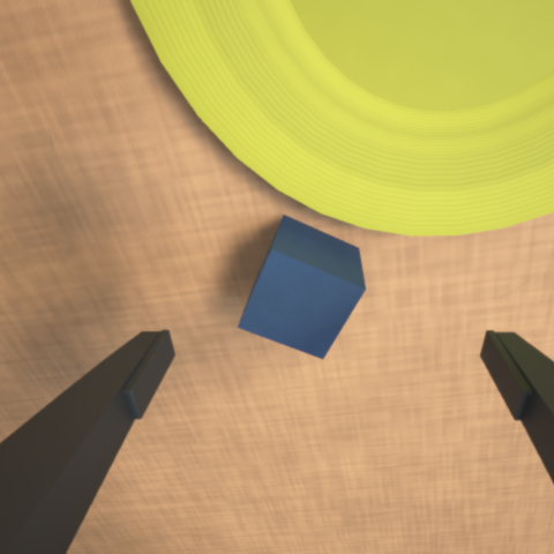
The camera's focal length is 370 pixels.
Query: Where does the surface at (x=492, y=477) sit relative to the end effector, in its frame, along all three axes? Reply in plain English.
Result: 11.5 centimeters to the right, 18.0 centimeters down and 7.8 centimeters forward.
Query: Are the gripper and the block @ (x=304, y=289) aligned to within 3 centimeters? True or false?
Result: true
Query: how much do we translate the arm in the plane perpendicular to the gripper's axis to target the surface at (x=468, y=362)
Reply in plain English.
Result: I'd say 7.9 centimeters to the right and 7.8 centimeters down.
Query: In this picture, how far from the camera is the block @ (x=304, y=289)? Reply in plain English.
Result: I'd estimate 14.2 centimeters.
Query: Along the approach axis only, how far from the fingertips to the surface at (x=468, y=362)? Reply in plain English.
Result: 7.9 centimeters forward.
